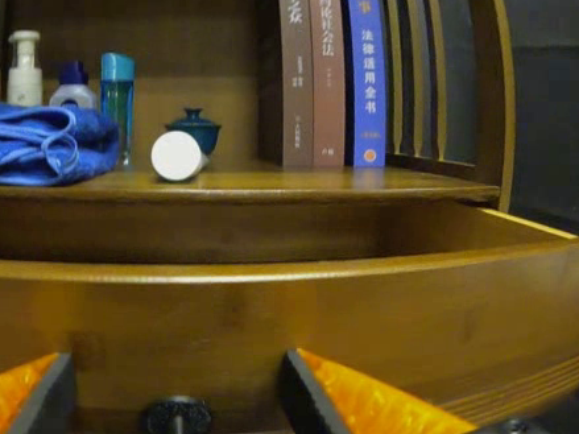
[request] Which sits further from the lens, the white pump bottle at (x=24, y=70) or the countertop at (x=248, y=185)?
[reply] The white pump bottle.
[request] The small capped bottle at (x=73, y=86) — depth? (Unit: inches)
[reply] Roughly 17.7 in.
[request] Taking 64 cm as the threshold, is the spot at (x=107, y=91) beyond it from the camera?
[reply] No.
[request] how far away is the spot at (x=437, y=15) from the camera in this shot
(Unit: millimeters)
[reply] Roughly 400 mm.
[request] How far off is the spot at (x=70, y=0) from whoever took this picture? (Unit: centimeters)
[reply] Roughly 50.8 cm.
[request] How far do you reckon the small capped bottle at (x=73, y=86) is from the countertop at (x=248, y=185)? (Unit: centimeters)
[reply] Roughly 30.9 cm.
